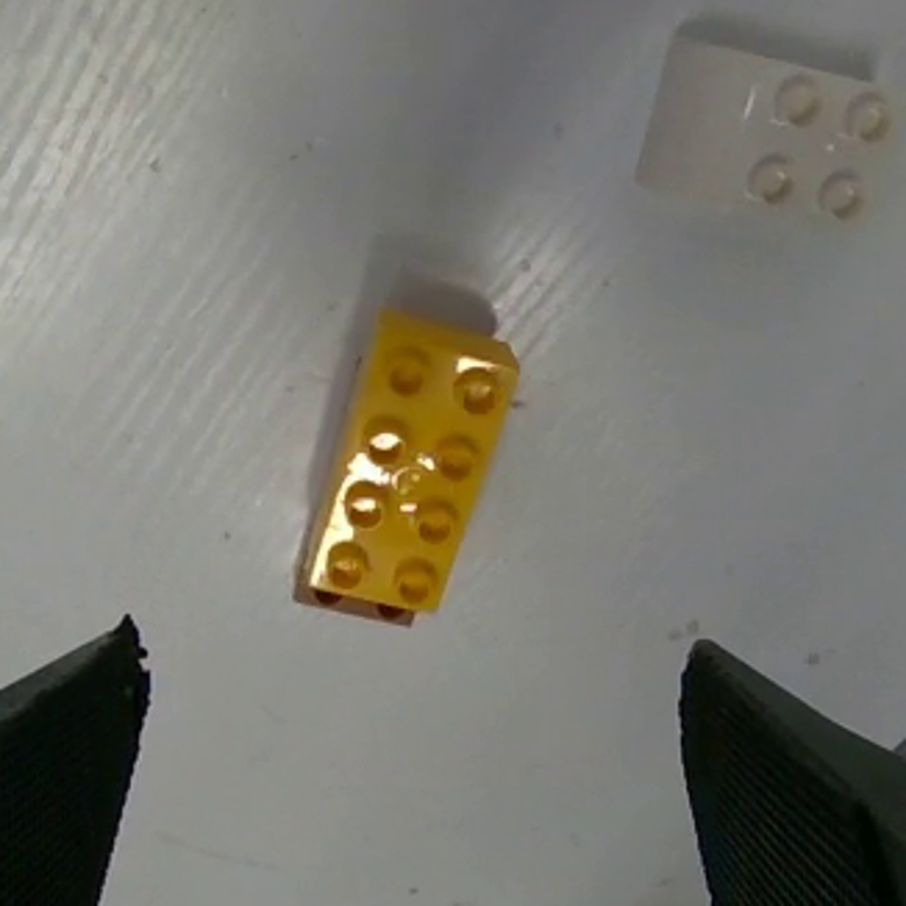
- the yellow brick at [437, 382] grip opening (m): 0.032
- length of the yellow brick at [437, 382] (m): 0.065
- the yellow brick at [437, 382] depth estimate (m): 0.232
